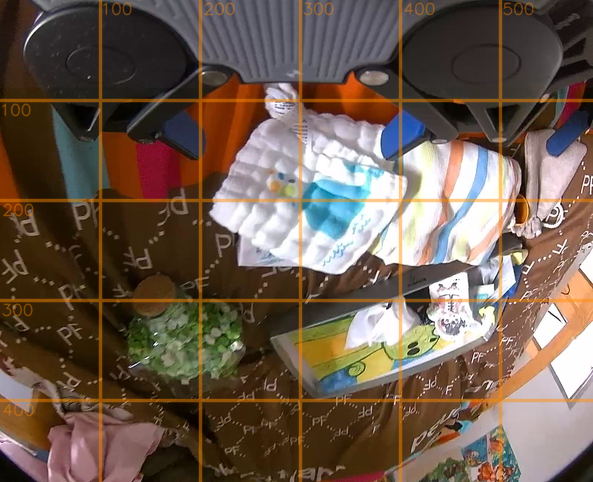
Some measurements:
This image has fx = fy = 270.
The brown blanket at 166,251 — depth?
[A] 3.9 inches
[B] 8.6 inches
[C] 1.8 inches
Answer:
[B]
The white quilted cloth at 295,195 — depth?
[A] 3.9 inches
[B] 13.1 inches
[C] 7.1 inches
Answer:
[C]
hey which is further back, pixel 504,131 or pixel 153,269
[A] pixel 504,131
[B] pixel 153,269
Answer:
[B]
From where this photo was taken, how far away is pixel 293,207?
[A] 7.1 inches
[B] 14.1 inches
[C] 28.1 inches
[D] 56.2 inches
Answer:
[A]
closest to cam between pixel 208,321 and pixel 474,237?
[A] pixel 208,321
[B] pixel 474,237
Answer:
[B]
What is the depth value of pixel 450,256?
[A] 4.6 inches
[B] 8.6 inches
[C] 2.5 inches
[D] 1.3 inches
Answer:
[B]
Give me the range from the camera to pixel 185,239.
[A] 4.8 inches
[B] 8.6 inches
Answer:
[B]
